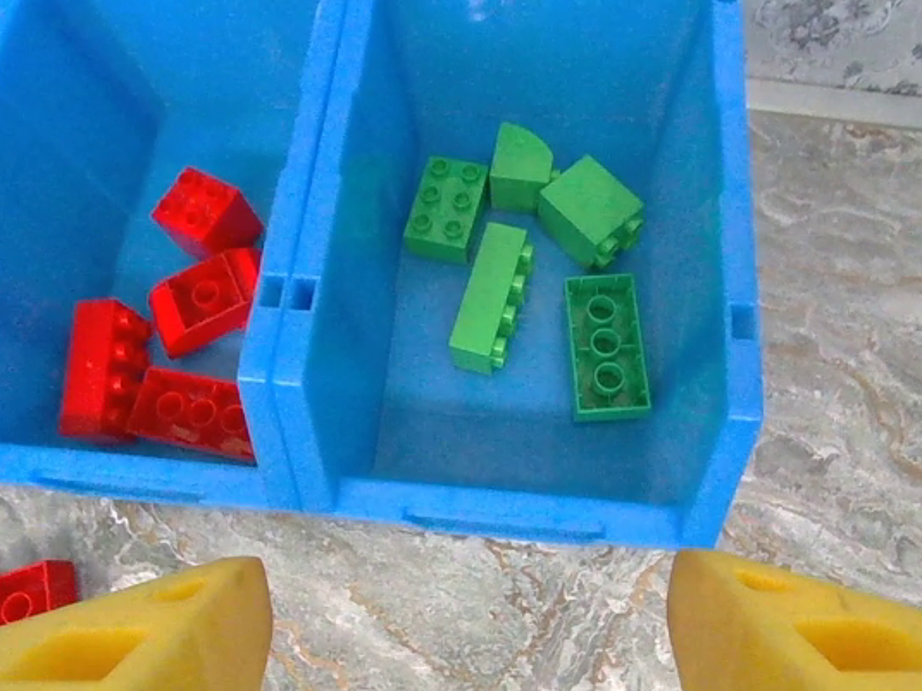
If a divider is placed between the red lego at 205,211 and the green studded plastic brick at 485,326, on which side of it in the image does the red lego at 205,211 end up, left or right?
(A) left
(B) right

A

In the camera image, which way should you not move to go from the red lego at 205,211 toward the green studded plastic brick at 485,326, right or left?
(A) left
(B) right

A

